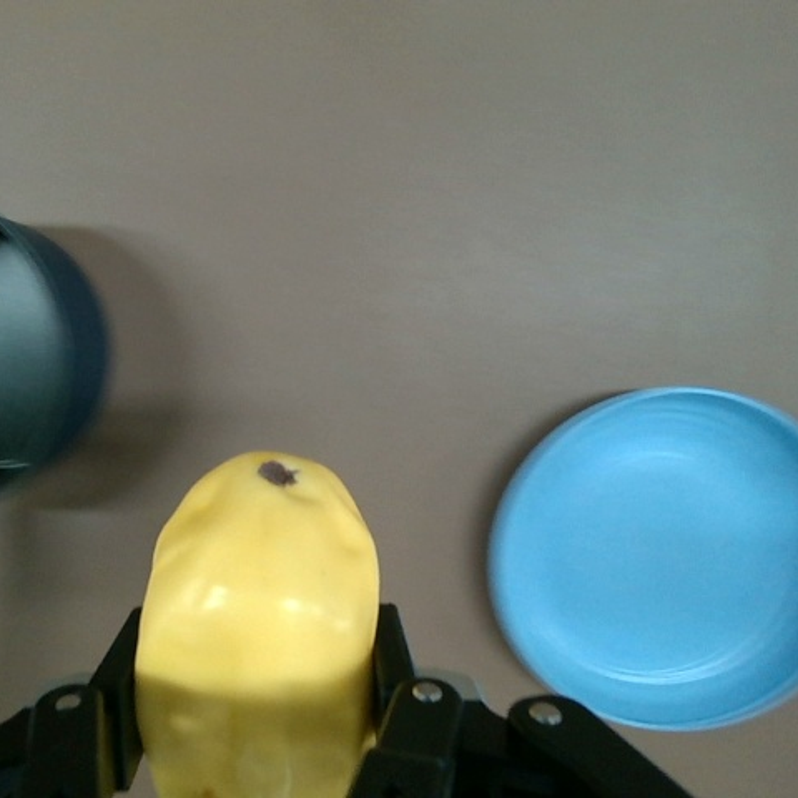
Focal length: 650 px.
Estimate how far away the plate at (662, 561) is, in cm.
37.3
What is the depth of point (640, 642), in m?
0.38
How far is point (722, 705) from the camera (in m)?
0.36
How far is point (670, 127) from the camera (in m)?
0.35
